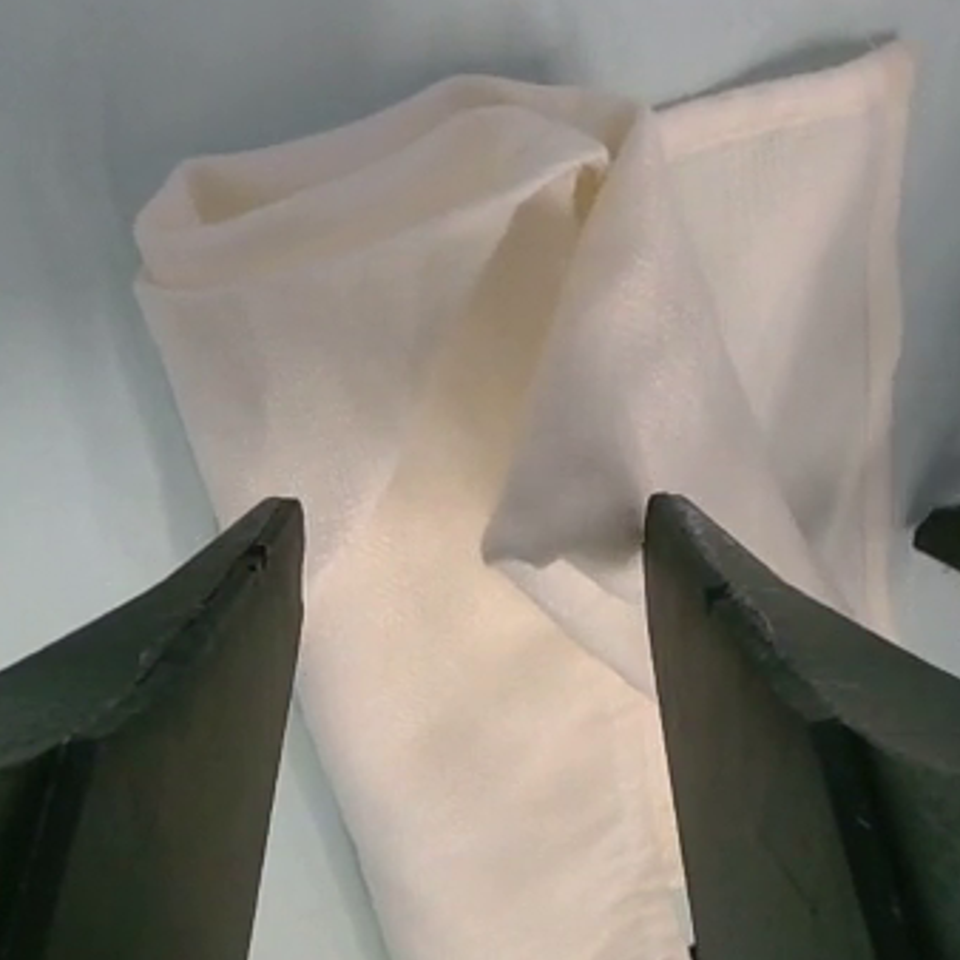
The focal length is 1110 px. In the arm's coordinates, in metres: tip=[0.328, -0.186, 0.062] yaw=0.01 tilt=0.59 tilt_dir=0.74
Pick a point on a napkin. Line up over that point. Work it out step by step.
Napkin: at (418, 353)
Going straight down, the gripper lands at: (379, 403)
Gap right in the picture ≈ 0.007 m
Gap up in the picture ≈ 0.007 m
Picture right, in the arm's axes = (cos(yaw), sin(yaw)) = (cos(0.01), sin(0.01)) = (1.000, 0.010)
Picture up, in the arm's axes = (-sin(yaw), cos(yaw)) = (-0.010, 1.000)
Move = gap right × picture right + gap up × picture up = 0.007 × (1.000, 0.010) + 0.007 × (-0.010, 1.000) = (0.007, 0.007) m
Goal = tip + move = (0.328, -0.186) + (0.007, 0.007) = (0.335, -0.179) m
Length of the move = √(0.007² + 0.007²) = 0.010 m
Lined up to begin with (within 0.02 m)? 0.010 < 0.02, so yes
